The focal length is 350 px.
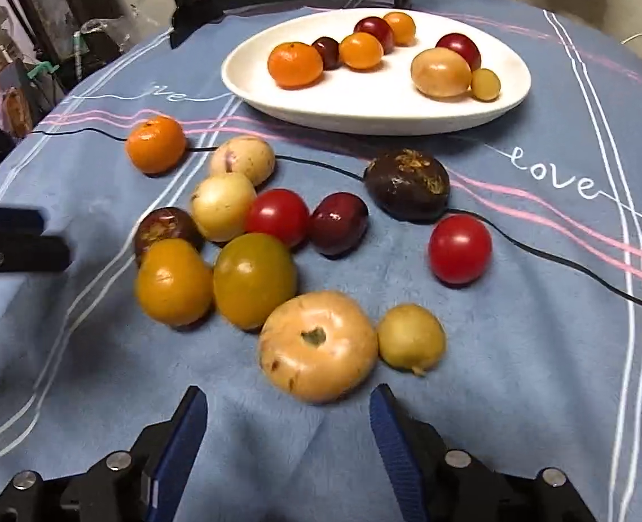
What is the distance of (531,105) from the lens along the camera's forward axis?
0.744 ft

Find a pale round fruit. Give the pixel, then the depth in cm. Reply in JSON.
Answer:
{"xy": [319, 345], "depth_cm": 12.1}

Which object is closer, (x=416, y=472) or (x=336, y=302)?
(x=416, y=472)

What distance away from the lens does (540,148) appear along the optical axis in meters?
0.199

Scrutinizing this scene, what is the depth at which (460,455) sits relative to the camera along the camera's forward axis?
0.072 metres

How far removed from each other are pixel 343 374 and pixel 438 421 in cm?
4.5

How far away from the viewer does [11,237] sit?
3.81 inches

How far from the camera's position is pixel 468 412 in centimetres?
12.1

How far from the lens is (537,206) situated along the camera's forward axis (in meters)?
0.172

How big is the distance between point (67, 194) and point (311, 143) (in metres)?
0.220

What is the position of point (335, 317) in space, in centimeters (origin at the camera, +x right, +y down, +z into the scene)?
(0.5, 2.1, 12.7)

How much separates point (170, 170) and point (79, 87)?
1.210 feet

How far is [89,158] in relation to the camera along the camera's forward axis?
0.274 meters

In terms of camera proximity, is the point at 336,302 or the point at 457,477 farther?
the point at 336,302

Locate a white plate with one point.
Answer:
(378, 110)

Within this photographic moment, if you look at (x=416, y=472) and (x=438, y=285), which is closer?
(x=416, y=472)

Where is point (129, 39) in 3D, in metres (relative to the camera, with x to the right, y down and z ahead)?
(-0.617, -0.785, 0.872)

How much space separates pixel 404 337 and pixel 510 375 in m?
0.054

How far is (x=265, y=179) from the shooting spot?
206mm
